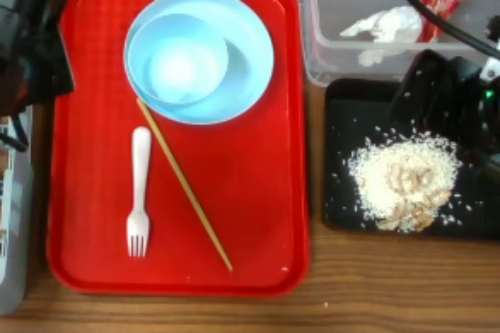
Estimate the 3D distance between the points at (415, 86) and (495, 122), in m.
0.08
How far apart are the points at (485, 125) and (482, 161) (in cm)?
5.0
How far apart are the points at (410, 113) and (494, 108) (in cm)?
7.9
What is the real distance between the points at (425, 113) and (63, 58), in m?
0.30
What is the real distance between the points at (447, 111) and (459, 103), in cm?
1.3
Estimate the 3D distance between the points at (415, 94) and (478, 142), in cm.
6.4
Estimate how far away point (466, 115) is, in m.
0.62
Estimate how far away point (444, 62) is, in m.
0.65
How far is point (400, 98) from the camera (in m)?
0.65
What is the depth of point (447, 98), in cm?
62.8
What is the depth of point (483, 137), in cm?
60.6
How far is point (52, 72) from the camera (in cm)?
64.8
